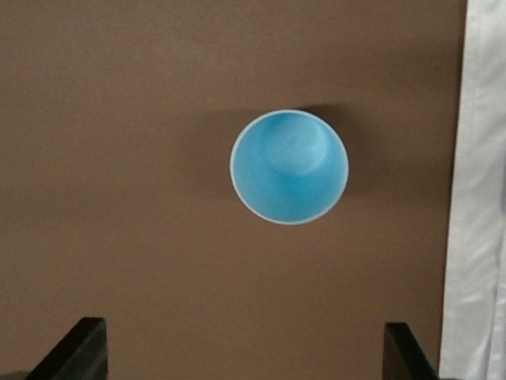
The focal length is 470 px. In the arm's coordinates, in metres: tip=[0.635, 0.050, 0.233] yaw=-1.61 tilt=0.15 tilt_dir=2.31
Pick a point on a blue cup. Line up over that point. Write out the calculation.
Blue cup: pixel (289, 157)
Going straight down, the gripper lands at: (288, 204)
Offset right in the picture ~ -0.004 m
Offset up in the picture ~ 0.024 m
Picture right, in the arm's axes = (cos(yaw), sin(yaw)) = (cos(-1.61), sin(-1.61)) = (-0.039, -0.999)
Picture up, in the arm's axes = (-sin(yaw), cos(yaw)) = (0.999, -0.039)
Move = offset right * picture right + offset up * picture up = -0.004 * (-0.039, -0.999) + 0.024 * (0.999, -0.039) = (0.024, 0.003) m
New position = tip + move = (0.635, 0.050) + (0.024, 0.003) = (0.659, 0.053) m
Length of the move = sqrt(0.024**2 + 0.003**2) = 0.024 m
Lined up already (within 0.02 m)? 0.024 >= 0.02, so no
